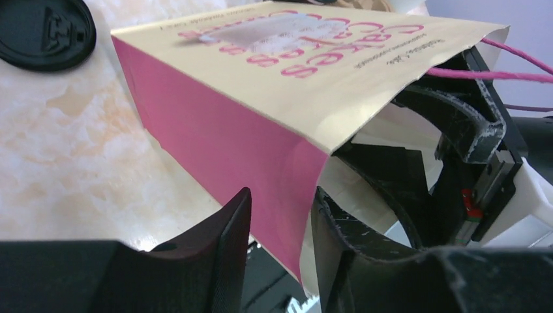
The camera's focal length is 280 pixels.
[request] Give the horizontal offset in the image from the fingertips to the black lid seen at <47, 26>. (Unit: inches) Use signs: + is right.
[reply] -9
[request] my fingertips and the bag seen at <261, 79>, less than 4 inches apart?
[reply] Yes
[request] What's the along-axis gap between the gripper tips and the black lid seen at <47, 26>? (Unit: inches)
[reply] 8
